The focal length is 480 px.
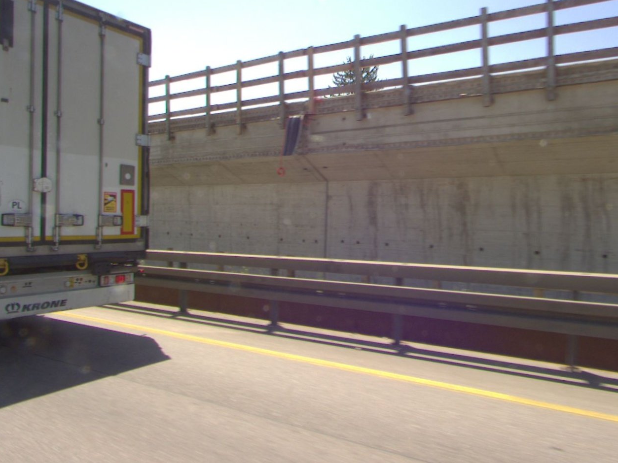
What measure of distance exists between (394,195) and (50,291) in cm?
724

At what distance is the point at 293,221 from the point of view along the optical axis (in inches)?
502

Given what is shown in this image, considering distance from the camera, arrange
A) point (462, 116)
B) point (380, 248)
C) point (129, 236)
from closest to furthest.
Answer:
point (129, 236), point (462, 116), point (380, 248)

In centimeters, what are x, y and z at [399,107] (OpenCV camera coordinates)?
(182, -242, 958)

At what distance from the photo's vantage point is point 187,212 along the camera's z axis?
15.3 m

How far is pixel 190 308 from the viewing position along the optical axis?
9181 mm

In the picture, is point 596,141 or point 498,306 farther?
point 498,306

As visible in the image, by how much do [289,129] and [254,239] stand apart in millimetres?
3839

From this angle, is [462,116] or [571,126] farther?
[462,116]

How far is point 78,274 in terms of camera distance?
714cm

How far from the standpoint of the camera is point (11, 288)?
5.40m

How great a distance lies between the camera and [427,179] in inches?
410

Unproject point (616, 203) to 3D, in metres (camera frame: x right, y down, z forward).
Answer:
(5.58, -0.48, 8.23)

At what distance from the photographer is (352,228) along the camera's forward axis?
11.7 metres

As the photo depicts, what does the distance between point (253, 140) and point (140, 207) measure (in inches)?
239

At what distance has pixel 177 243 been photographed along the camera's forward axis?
15.5 metres

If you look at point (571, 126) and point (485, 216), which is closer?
point (571, 126)

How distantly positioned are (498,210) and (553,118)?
2.23 m

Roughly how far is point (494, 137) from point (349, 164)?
3444 millimetres

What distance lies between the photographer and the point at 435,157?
9.56m

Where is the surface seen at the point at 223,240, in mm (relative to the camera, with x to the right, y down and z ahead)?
(-2446, 239, 14383)

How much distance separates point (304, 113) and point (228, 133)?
2.49m

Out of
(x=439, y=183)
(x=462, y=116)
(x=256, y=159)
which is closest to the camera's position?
(x=462, y=116)
